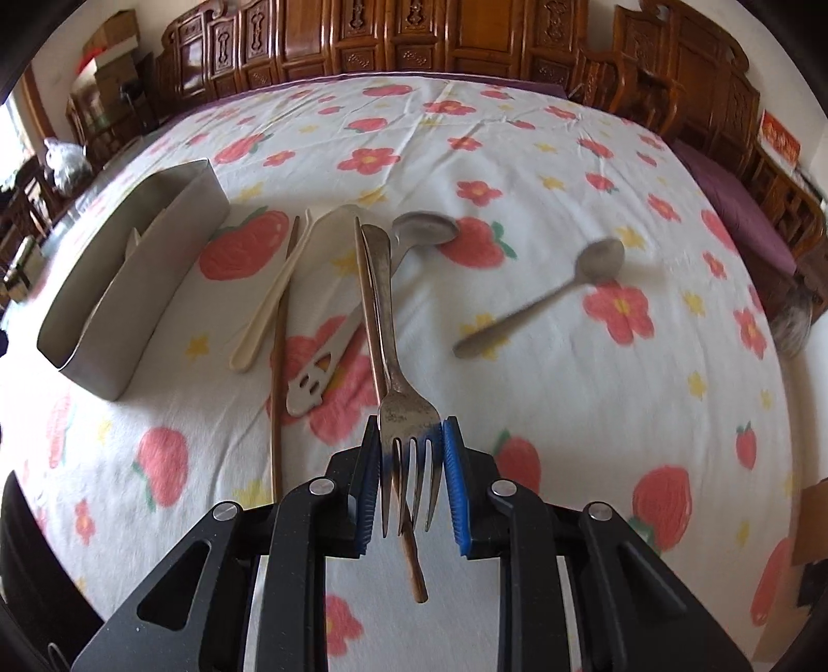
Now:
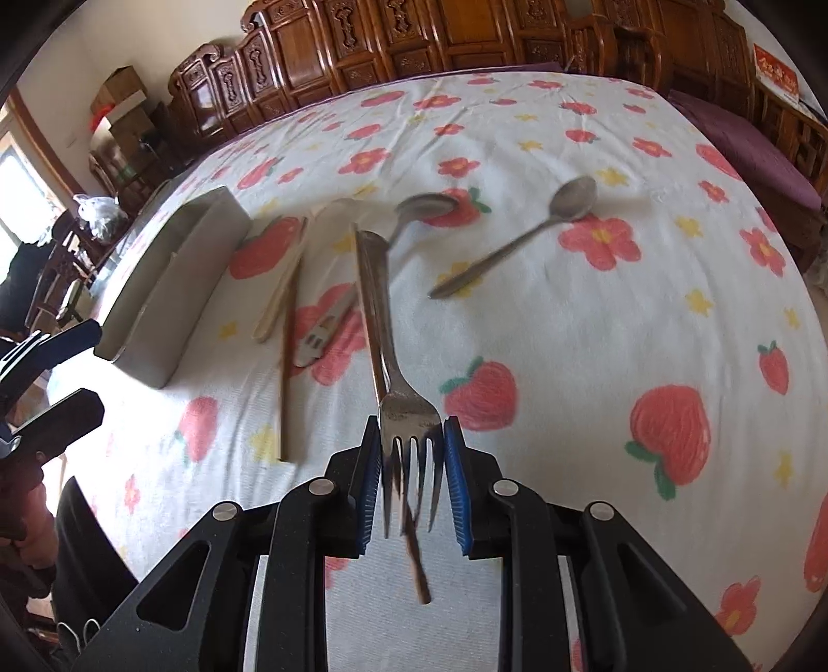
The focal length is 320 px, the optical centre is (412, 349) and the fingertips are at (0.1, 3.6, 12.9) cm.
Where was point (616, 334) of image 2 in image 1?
[629, 414]
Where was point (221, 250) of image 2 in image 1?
[192, 238]
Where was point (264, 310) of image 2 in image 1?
[246, 330]
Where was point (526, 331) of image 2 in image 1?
[550, 404]
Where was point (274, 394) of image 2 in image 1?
[261, 443]
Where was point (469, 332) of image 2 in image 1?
[496, 400]
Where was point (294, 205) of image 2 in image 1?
[282, 197]
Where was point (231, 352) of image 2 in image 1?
[202, 376]
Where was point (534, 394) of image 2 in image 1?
[554, 471]
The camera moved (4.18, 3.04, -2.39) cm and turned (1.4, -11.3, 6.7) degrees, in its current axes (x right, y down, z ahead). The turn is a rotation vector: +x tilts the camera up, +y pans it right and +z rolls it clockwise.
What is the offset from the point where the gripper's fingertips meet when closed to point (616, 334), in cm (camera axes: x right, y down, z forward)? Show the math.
Same point in image 1: (629, 414)
Lens distortion: too large to triangulate
Depth by eye ~ 13.7 cm
Right of the camera ~ 10.3 cm
Down from the camera ~ -0.7 cm
From the fingertips = (right, down, depth) - fingertips = (10.3, -0.7, 13.7) - (0.1, 3.6, 12.9) = (10.2, -4.3, 0.8) cm
Would closing now pinch that exact spot? no
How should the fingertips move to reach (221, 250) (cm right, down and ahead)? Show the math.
Same point in image 1: (192, 238)
Lens distortion: too large to triangulate
Depth by eye ~ 25.5 cm
Right of the camera ~ -18.2 cm
Down from the camera ~ -9.4 cm
From the fingertips = (right, down, depth) - fingertips = (-18.2, -9.4, 25.5) - (0.1, 3.6, 12.9) = (-18.3, -13.0, 12.6) cm
Would closing now pinch that exact spot? no
